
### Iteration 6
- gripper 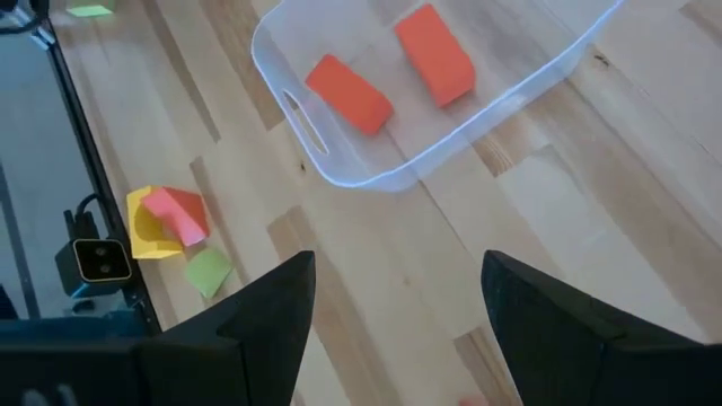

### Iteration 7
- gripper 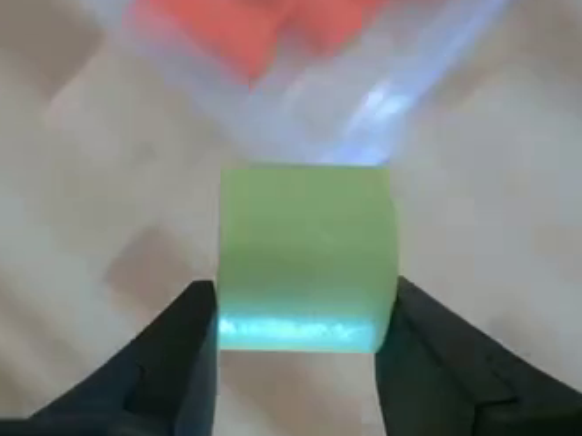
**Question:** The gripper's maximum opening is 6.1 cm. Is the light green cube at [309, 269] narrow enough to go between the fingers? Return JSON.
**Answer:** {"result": true}

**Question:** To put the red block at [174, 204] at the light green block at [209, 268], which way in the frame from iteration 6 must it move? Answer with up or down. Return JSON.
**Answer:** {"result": "down"}

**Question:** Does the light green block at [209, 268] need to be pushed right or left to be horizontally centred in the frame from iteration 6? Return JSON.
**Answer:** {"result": "right"}

